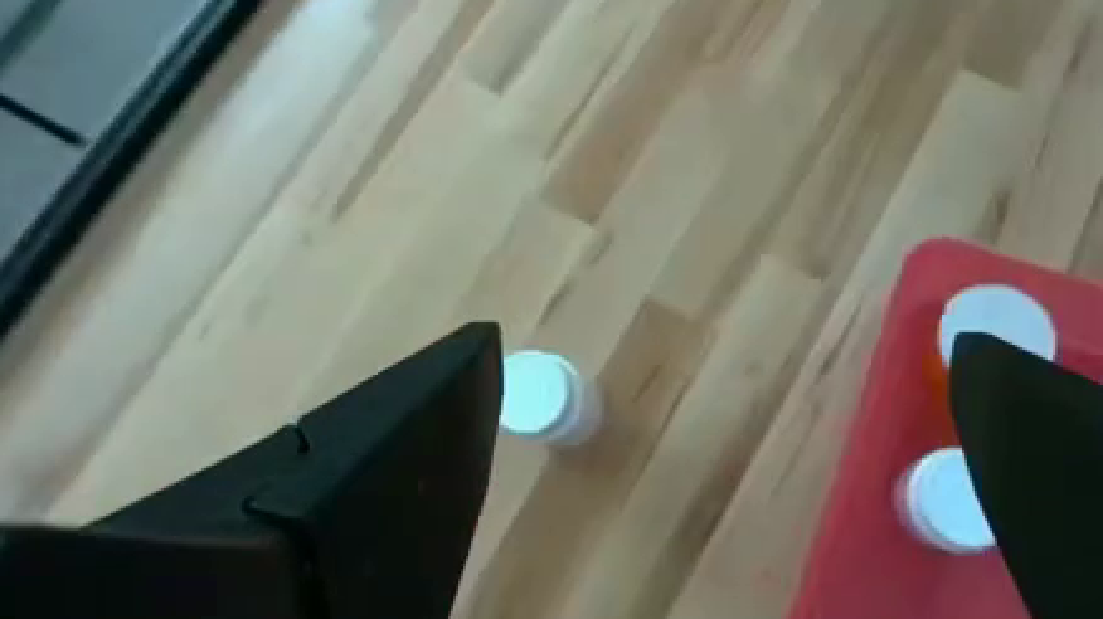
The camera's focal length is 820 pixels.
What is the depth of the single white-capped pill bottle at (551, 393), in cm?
34.5
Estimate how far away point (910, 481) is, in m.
0.34
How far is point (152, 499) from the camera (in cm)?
6.1
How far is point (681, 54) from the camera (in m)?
0.47
